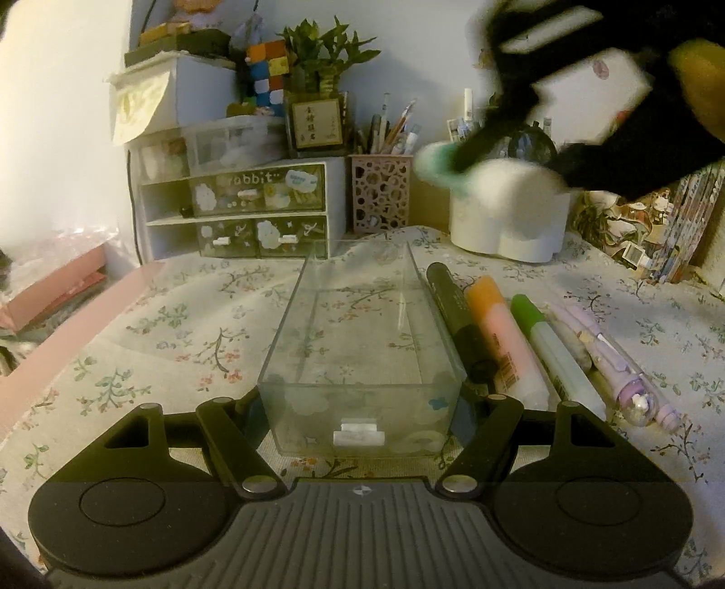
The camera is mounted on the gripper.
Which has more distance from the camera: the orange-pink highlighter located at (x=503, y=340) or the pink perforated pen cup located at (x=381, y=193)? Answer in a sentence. My answer is the pink perforated pen cup.
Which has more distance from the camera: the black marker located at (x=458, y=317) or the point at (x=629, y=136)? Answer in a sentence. My answer is the black marker located at (x=458, y=317).
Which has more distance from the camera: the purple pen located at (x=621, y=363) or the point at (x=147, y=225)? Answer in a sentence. My answer is the point at (x=147, y=225).
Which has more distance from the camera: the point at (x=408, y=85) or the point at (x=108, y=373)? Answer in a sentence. My answer is the point at (x=408, y=85).
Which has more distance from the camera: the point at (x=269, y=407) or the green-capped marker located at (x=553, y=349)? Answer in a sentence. My answer is the green-capped marker located at (x=553, y=349).
